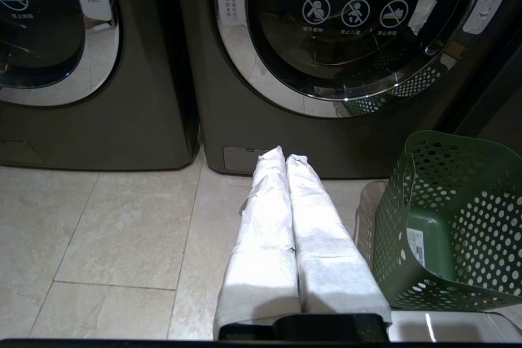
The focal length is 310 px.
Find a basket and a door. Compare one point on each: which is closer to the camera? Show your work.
Basket: at (468, 222), depth ≈ 85.5 cm
Door: at (347, 48), depth ≈ 67.8 cm
Comparison: 67.8 < 85.5
Closer to the camera: door
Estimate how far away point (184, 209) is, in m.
1.008
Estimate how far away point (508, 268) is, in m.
0.681
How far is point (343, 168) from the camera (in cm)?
101.3
